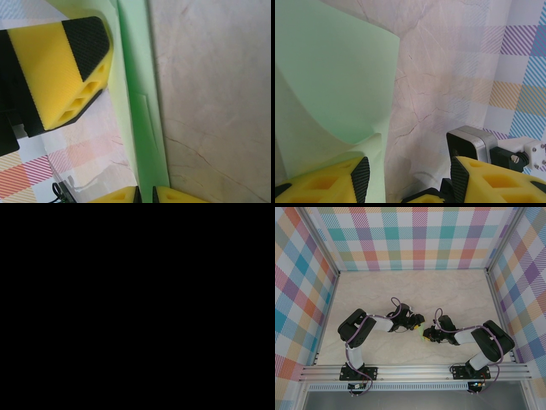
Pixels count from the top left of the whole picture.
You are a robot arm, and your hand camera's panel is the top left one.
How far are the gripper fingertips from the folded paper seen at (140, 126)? 3.3 centimeters
